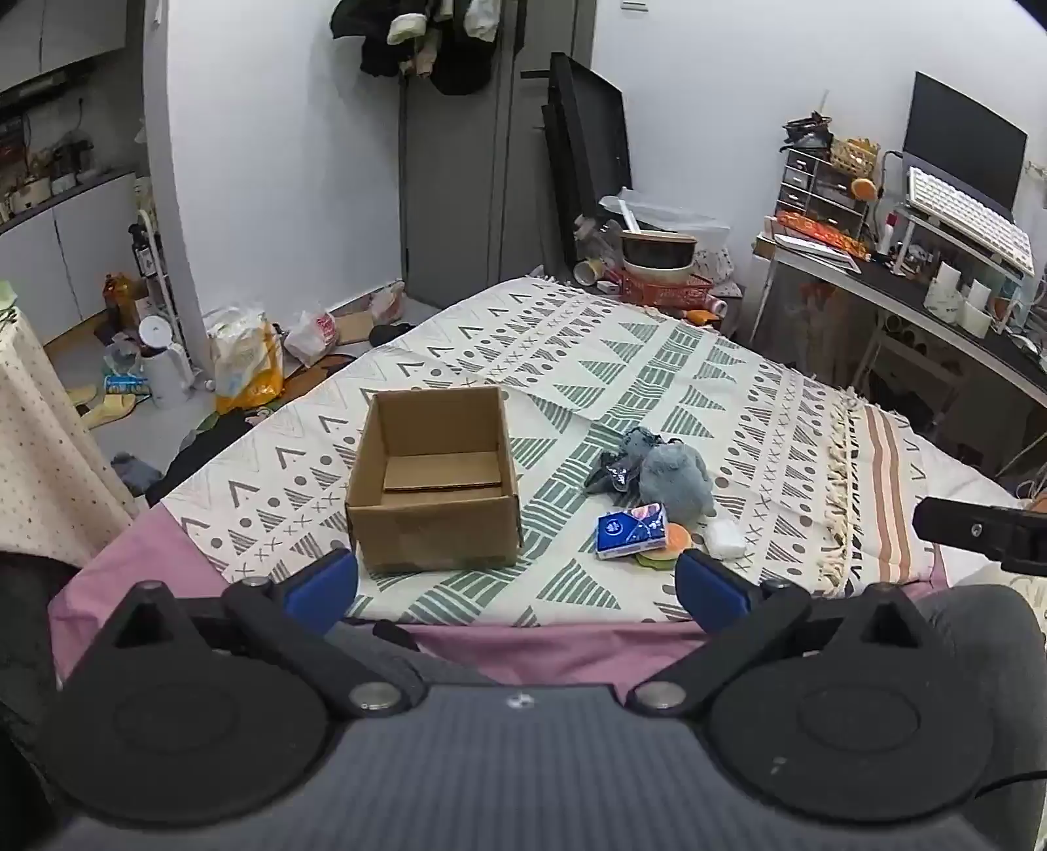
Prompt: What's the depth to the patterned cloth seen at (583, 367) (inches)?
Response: 30.4in

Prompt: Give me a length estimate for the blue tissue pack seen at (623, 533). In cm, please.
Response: 7.2cm

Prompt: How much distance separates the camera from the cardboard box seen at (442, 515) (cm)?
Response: 41.0cm

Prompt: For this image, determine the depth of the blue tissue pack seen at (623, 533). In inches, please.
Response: 18.5in

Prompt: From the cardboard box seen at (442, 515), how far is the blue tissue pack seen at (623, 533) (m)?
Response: 0.182m

